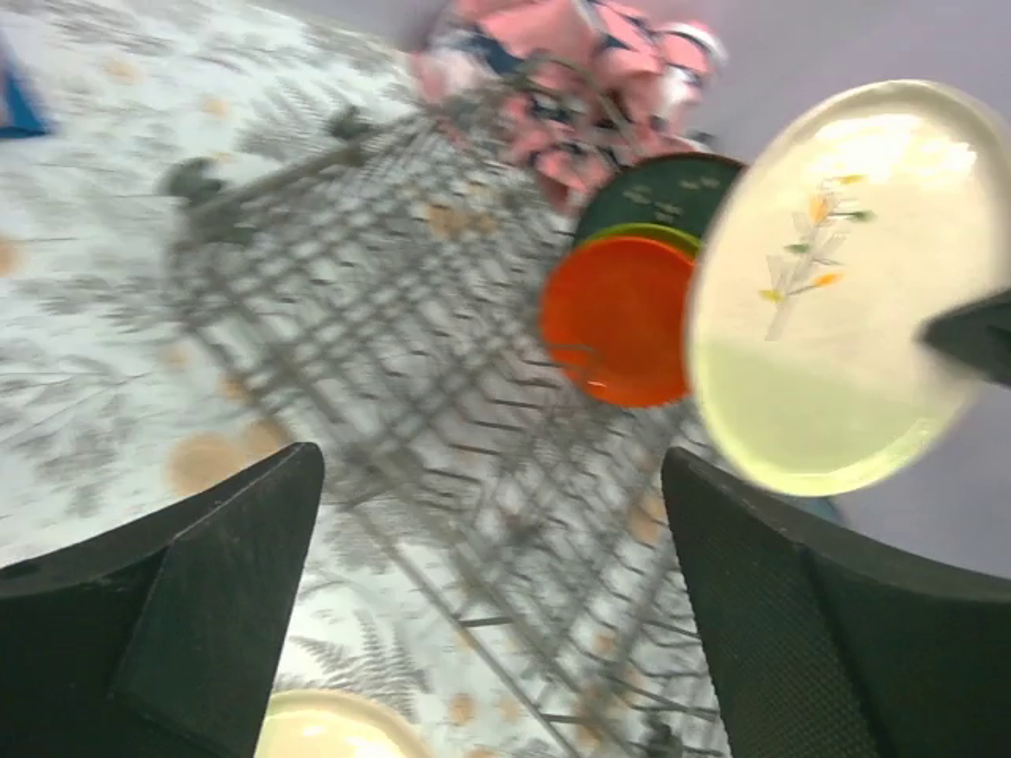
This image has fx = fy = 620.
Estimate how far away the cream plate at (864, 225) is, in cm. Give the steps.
Actual span ≈ 20.3 cm
Edges: (791, 493), (910, 80)
Span in the image = √((910 - 791)² + (493 - 80)²) = 430 px
Distance = focal length × actual span / span in the image = 620 × 20.3 / 430 = 29.3 cm
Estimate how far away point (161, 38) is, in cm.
43.1
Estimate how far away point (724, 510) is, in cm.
10.8
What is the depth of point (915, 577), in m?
0.07
